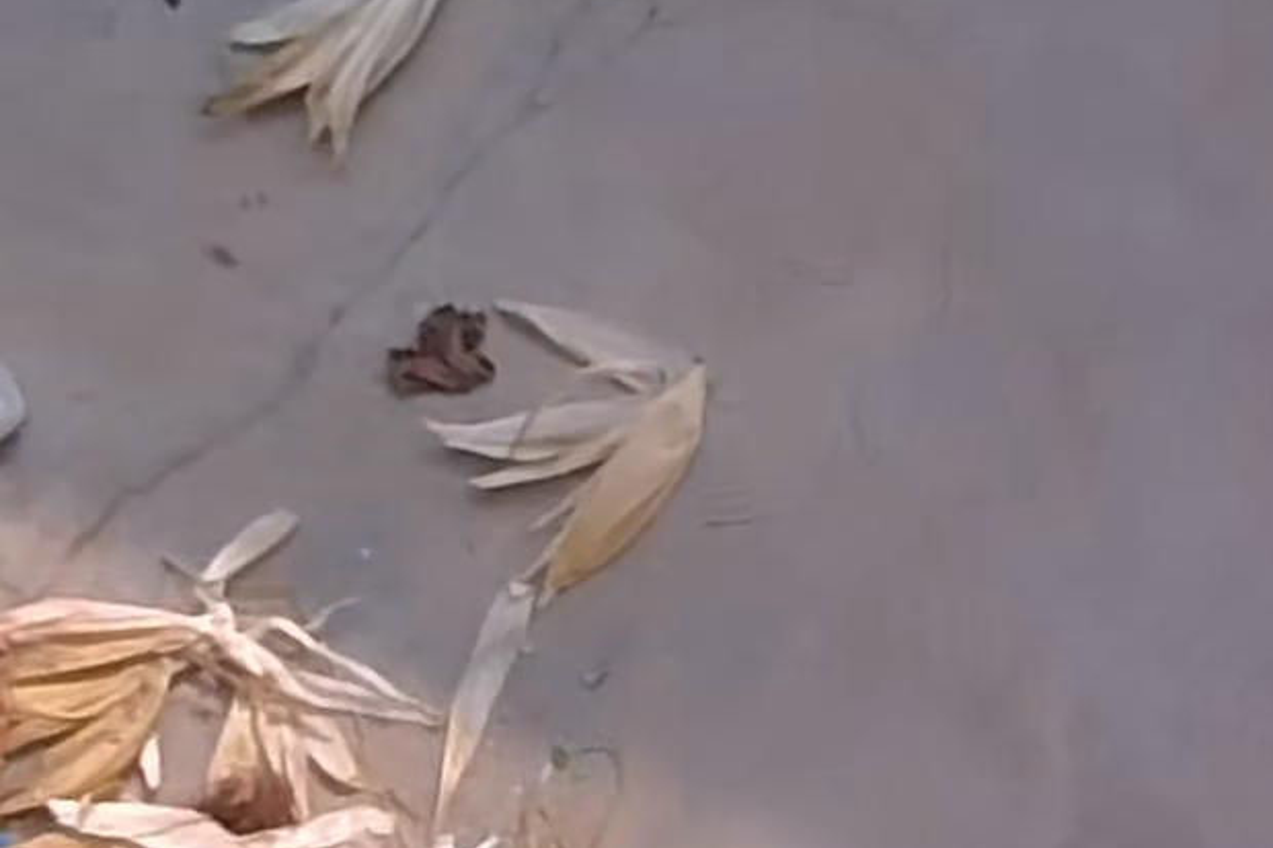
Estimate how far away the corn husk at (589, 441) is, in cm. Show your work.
Endpoints: (685, 352), (539, 603)
True span ≈ 24.1 cm
Span in pixels = √((685 - 539)² + (603 - 352)²) = 290 px
Focal length ≈ 1630 px
Depth = focal length · true span / span in pixels = 1630 · 24.1 / 290 = 135.5 cm
